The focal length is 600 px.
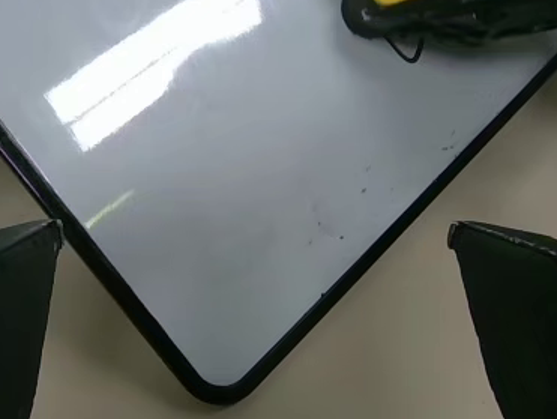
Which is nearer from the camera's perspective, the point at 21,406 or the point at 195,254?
the point at 21,406

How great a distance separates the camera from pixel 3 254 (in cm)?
7.6

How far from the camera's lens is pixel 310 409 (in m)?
0.169

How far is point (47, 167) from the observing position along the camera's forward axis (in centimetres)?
14.9

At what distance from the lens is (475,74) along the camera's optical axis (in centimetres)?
22.2

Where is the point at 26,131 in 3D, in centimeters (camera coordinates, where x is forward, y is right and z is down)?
(14.8, -6.6, -2.0)

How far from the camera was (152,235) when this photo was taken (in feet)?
0.520

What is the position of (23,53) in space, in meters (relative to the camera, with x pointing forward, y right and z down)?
(0.150, -0.068, -0.042)

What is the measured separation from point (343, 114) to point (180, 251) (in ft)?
0.232

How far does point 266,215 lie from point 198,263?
25 millimetres

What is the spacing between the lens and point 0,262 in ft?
0.243

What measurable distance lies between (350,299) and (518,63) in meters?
0.117

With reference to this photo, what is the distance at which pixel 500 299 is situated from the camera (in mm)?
95

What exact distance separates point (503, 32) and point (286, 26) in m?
0.071

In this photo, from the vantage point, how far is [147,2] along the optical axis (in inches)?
6.58

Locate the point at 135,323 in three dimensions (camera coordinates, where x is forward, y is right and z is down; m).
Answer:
(0.155, -0.038, 0.030)

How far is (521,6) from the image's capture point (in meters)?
0.189

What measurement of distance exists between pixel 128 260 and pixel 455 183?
0.122 m

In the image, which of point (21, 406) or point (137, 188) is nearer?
point (21, 406)

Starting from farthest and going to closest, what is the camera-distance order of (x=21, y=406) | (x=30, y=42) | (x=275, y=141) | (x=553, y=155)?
(x=553, y=155) → (x=275, y=141) → (x=30, y=42) → (x=21, y=406)

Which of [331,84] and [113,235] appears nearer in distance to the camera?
[113,235]

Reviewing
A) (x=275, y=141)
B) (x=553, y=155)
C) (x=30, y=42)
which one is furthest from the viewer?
(x=553, y=155)

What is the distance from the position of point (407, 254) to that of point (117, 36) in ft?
0.372
